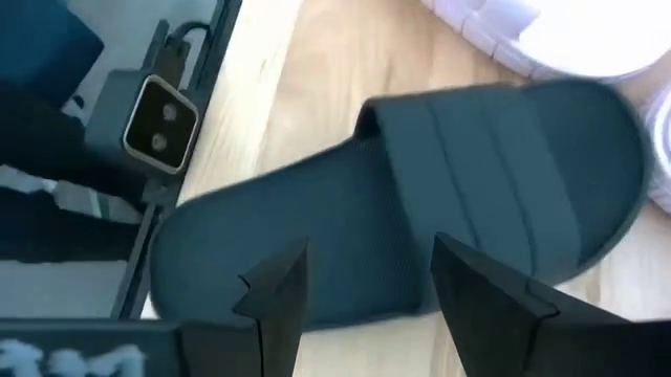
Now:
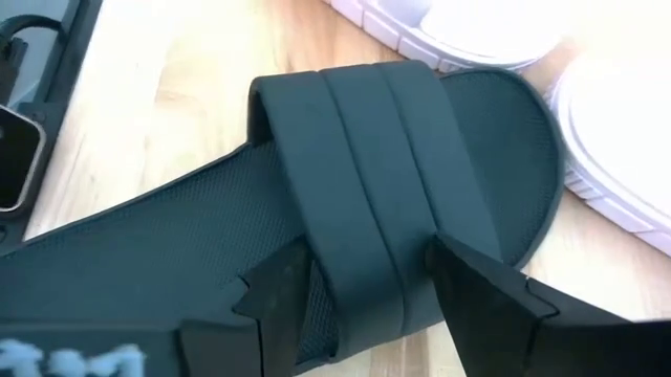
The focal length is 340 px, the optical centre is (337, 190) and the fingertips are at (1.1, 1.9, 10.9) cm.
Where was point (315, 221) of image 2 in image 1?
[413, 211]
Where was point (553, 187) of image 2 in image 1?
[633, 197]
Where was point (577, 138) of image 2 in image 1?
[668, 154]
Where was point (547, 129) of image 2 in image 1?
[636, 141]
